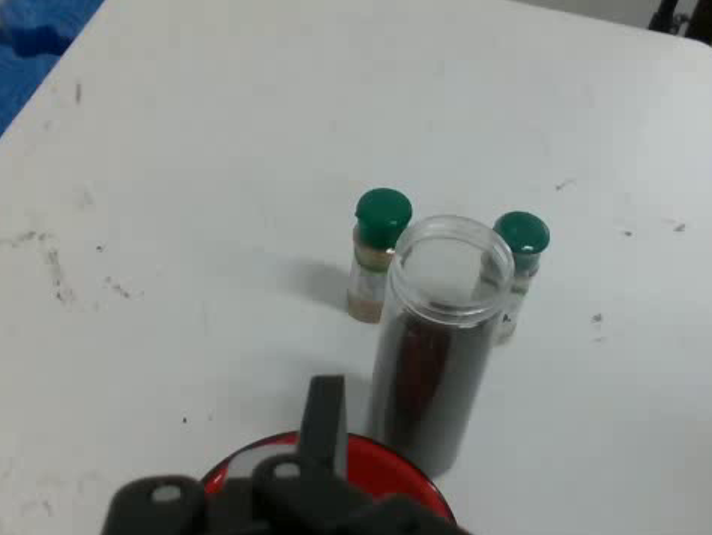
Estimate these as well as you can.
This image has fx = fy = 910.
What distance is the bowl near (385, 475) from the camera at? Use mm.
514 mm.
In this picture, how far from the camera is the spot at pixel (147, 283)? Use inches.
25.8 in.
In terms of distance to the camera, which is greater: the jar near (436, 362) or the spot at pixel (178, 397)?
The spot at pixel (178, 397).
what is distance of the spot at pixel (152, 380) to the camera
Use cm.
60.1 cm.
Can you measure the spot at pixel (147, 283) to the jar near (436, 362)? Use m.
0.267 m.
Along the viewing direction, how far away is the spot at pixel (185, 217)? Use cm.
70.1 cm.
